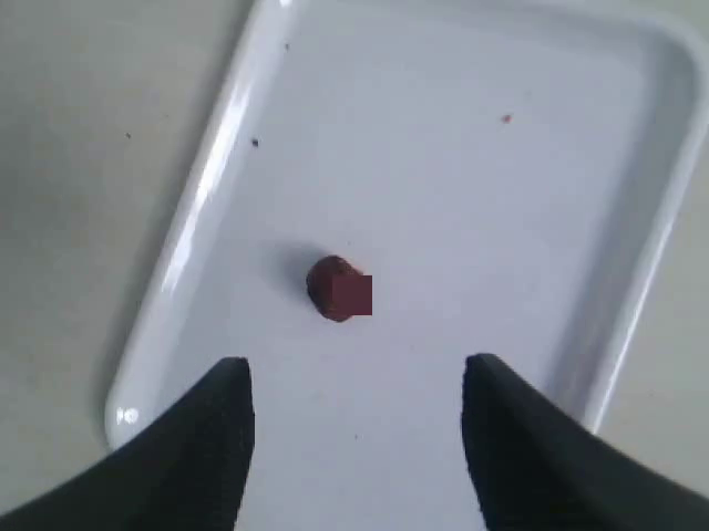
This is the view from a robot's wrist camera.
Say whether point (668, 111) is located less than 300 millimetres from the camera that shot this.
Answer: Yes
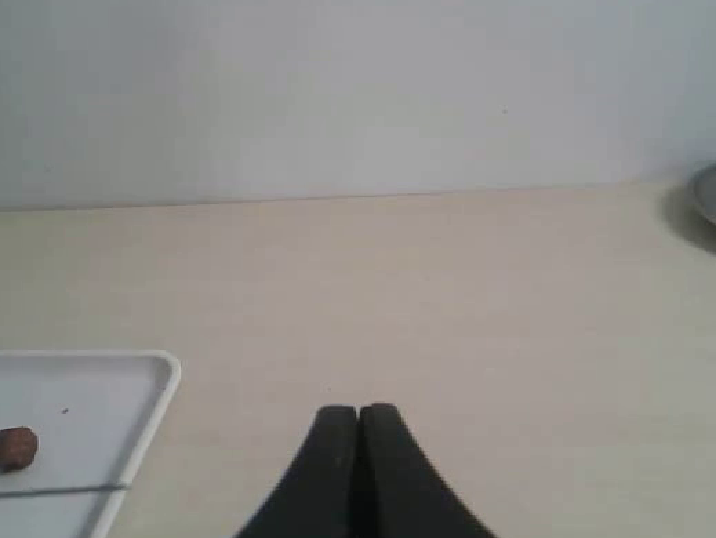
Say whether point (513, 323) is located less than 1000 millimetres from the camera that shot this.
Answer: Yes
